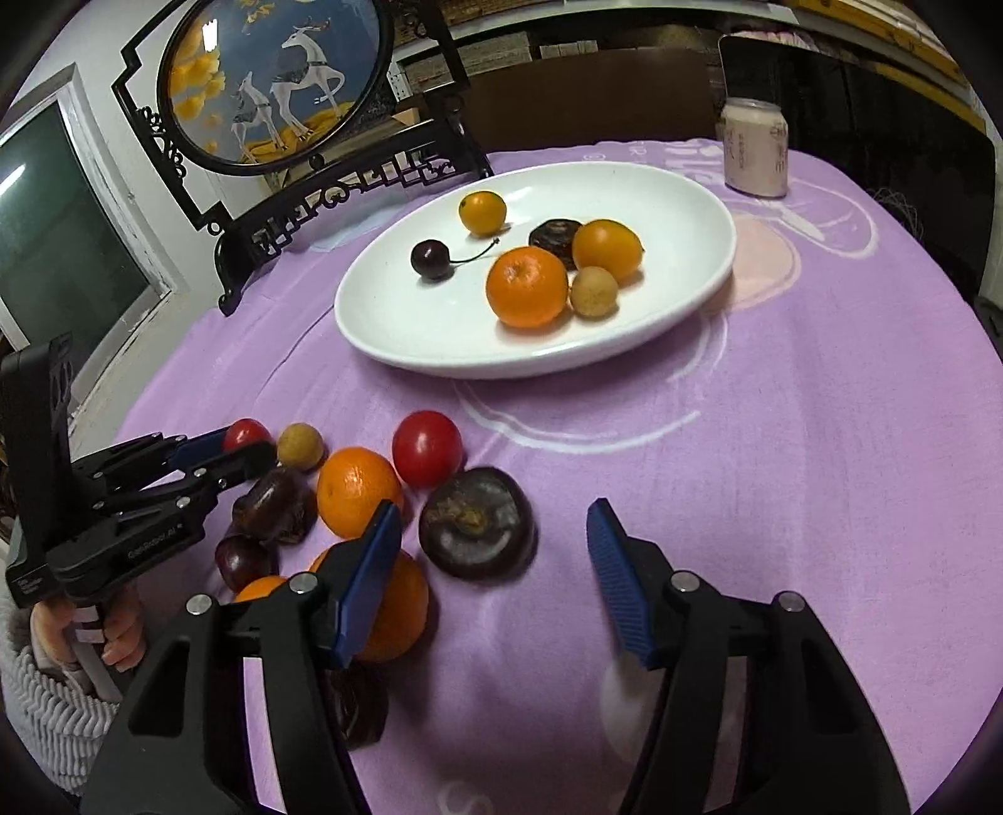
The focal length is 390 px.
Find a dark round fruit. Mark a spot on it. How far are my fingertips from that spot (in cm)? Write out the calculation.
Where the fingertips would meet: at (499, 516), depth ~ 12.9 cm
Dark round fruit: at (476, 521), depth ~ 12.4 cm
Forward = object depth - fingertip depth = 12.4 - 12.9 = -0.5 cm
Right of the fingertips ~ -0.8 cm
Down from the fingertips ~ 0.1 cm
Straight-line distance = sqrt(forward**2 + right**2 + down**2) = sqrt((-0.5)**2 + (-0.8)**2 + 0.1**2) = 0.9 cm
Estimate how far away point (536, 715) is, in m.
0.093
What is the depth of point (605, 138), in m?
0.814
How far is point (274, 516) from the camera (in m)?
0.141
